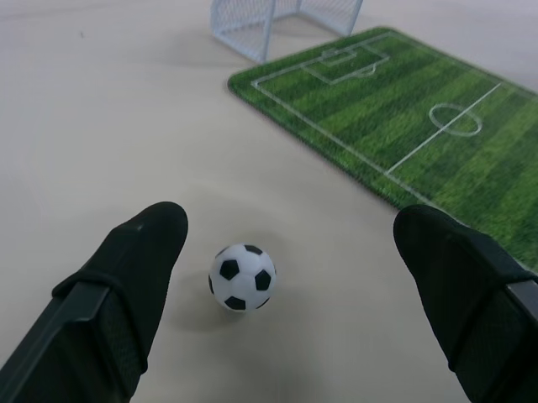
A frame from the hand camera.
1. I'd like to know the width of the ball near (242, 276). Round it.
2 centimeters
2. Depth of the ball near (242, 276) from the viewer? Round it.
10 centimeters
